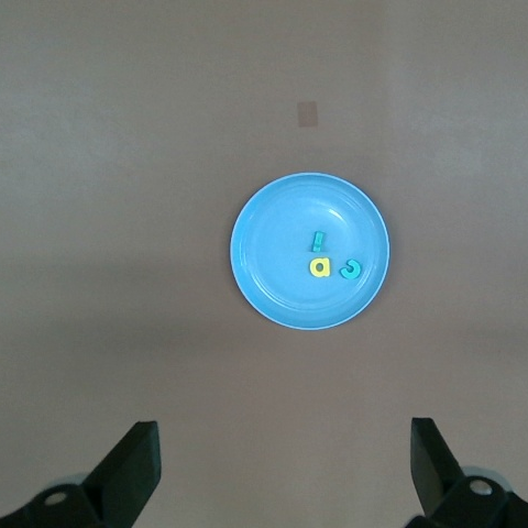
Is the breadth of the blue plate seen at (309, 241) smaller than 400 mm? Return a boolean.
True
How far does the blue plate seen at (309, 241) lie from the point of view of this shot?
Looks like 21.8 in.
